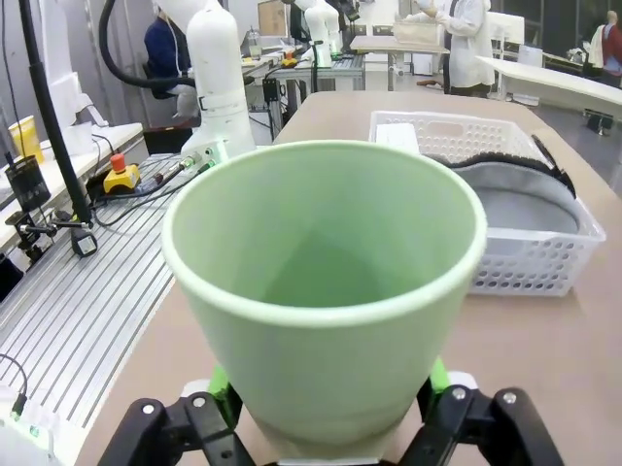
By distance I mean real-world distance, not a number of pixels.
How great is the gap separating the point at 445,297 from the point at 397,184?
0.059 m

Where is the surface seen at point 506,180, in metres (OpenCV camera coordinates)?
(0.164, -0.052, 0.262)

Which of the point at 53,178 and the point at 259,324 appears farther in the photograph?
the point at 53,178

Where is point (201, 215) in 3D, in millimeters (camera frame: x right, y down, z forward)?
(-35, -9, 109)

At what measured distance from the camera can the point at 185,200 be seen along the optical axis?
10.0cm

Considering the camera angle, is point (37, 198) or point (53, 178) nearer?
point (37, 198)

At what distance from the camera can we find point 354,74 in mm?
2033

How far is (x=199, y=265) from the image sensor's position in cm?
10.8

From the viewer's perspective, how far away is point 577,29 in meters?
3.545

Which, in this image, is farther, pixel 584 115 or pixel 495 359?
pixel 584 115

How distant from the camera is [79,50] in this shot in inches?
107.10

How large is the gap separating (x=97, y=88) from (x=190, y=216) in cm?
420.6

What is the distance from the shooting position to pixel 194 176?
0.730 metres

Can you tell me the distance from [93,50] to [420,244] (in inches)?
166.83

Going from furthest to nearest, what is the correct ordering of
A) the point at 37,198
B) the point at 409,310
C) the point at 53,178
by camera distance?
the point at 53,178
the point at 37,198
the point at 409,310

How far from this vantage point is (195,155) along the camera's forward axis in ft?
2.585

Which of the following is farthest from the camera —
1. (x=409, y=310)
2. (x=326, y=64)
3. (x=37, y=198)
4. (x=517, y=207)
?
(x=326, y=64)

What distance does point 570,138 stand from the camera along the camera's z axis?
268.0 centimetres

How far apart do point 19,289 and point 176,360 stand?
561mm

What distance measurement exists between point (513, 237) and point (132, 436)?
25.1cm

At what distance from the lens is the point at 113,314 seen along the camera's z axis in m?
0.482

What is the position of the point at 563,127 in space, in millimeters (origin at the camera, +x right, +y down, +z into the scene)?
(2641, -1205, 2893)

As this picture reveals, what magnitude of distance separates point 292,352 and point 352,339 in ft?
0.045
